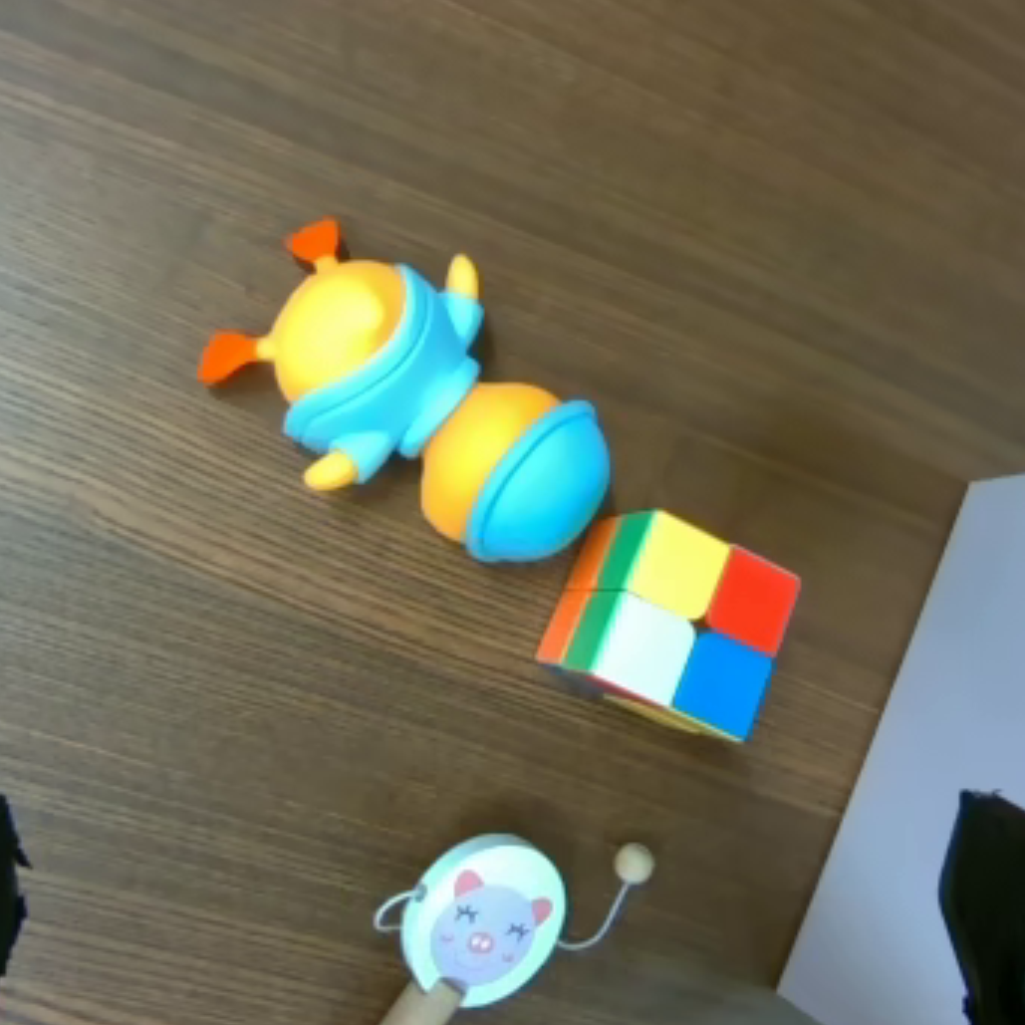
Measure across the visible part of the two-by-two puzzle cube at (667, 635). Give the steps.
Physical span ≈ 5.2 cm
Edge pixels: (636, 708), (710, 535)
Span in the image = sqrt((710 - 636)^2 + (708 - 535)^2) = 188 px
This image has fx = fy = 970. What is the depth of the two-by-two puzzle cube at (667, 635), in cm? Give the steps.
Distance = focal length * physical span / span in the image = 970 * 5.2 / 188 = 26.8 cm
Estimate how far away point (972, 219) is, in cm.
36.8
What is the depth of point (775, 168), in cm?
34.8
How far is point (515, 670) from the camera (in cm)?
30.3
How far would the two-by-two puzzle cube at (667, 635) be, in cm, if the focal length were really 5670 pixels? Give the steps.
Distance = focal length * physical span / span in the image = 5670 * 5.2 / 188 = 156.8 cm
